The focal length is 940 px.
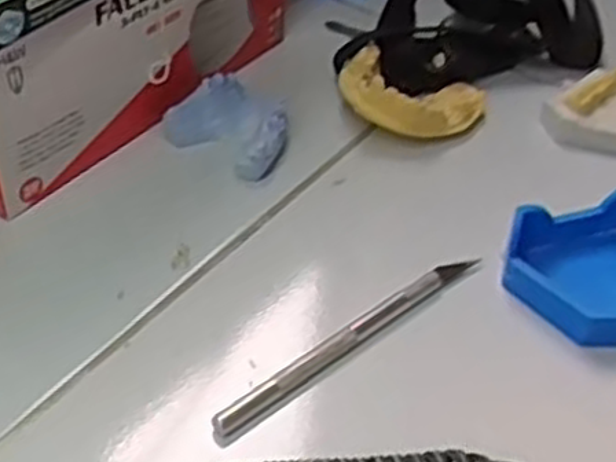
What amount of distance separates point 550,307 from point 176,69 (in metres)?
0.202

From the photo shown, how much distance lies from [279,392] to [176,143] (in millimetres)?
160

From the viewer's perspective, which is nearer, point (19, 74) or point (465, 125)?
point (19, 74)

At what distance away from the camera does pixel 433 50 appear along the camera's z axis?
18.87 inches

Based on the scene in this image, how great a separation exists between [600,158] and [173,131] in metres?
0.205

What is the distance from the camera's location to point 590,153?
1.509 feet

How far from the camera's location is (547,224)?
394 millimetres

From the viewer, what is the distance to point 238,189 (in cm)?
45.0

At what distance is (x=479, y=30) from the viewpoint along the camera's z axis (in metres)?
0.497

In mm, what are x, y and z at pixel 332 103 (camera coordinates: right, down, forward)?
(12, -63, 469)

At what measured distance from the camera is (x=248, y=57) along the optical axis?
492 mm

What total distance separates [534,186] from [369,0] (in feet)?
0.490

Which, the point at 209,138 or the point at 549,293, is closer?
the point at 549,293

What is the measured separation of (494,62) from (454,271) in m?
0.150

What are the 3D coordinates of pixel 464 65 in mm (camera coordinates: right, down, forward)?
(79, -84, 484)

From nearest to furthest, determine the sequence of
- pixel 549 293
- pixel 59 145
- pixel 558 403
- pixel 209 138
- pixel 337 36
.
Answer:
pixel 549 293
pixel 59 145
pixel 209 138
pixel 337 36
pixel 558 403

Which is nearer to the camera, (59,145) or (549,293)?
(549,293)

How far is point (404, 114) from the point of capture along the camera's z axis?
0.447 metres

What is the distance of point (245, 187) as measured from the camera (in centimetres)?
44.8

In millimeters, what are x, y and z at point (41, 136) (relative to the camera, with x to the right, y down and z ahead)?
(-114, -40, 400)

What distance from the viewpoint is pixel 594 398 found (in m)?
0.612

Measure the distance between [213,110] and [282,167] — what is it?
42mm

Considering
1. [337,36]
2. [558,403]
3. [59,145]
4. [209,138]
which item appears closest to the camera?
[59,145]
